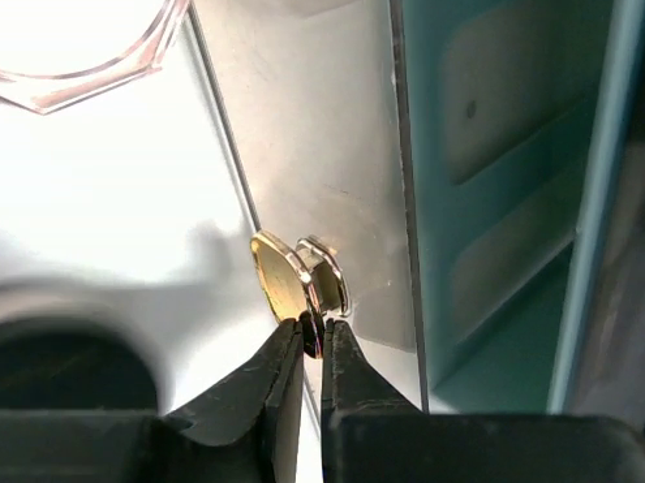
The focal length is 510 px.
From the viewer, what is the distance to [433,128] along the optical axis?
207mm

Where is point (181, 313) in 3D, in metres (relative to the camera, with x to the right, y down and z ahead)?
(-0.046, 0.024, 0.169)

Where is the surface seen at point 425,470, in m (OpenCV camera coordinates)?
(0.006, 0.014, 0.031)

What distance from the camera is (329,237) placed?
0.664 feet

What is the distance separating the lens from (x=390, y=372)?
0.880 feet

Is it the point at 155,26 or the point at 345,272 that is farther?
the point at 345,272

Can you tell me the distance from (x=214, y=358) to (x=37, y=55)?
0.363ft

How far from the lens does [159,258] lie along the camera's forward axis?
15.7cm

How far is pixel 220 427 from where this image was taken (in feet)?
0.23

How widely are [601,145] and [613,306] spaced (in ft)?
0.18

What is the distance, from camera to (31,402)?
0.14 meters

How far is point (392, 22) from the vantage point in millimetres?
183

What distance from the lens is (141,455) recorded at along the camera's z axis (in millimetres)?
34

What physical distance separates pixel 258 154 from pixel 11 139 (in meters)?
0.07

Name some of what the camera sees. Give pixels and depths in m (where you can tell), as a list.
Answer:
- round pinkish jar [43, 22]: 0.118 m
- small gold knob [275, 276]: 0.157 m
- teal bottom tier [499, 152]

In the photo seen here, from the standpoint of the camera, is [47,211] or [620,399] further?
[620,399]

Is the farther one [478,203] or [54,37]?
[478,203]

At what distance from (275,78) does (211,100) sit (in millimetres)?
23
